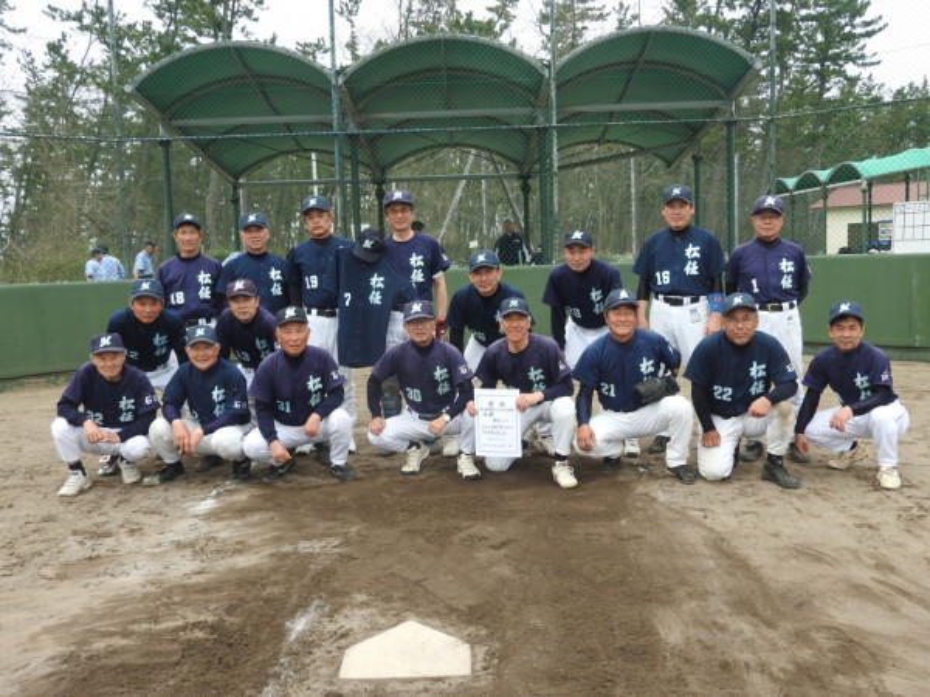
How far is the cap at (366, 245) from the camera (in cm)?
571.0
